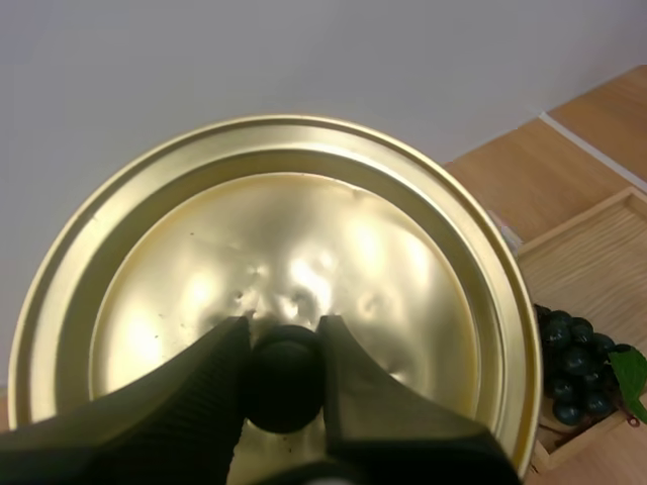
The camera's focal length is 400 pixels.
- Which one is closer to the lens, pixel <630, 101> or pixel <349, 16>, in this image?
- Pixel <349, 16>
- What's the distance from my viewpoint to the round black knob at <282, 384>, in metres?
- 0.108 metres
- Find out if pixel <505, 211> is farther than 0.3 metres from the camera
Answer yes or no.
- Yes
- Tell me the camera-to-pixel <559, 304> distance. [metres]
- 0.367 metres
